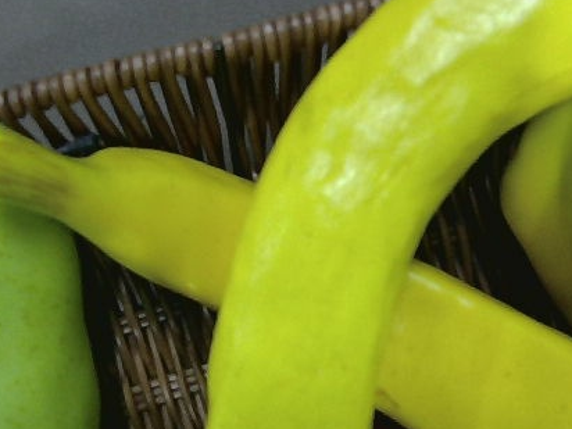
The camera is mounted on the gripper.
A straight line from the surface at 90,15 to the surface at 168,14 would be 0.9 inches long.
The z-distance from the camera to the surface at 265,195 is 4.7 inches.
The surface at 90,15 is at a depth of 7.2 inches.
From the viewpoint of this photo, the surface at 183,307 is 7.2 inches away.
